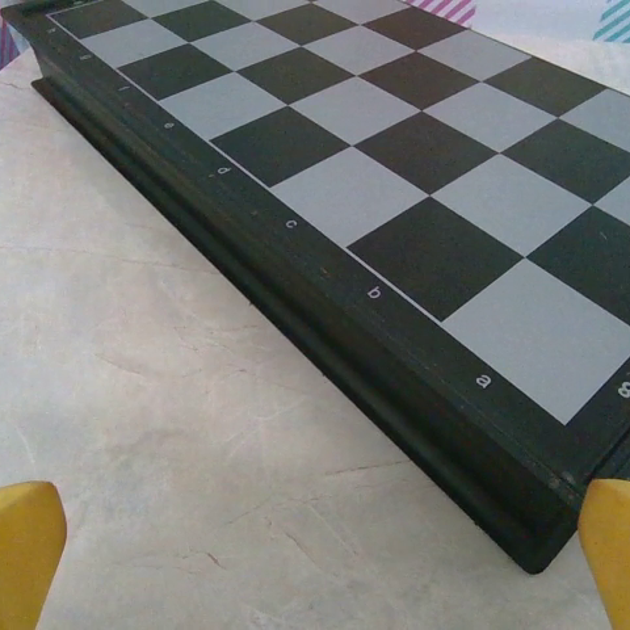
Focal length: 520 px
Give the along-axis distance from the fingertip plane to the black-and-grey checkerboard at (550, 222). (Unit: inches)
3.9 inches
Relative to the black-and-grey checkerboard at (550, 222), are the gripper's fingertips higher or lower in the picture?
lower
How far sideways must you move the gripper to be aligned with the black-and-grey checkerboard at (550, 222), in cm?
7.7 centimeters right
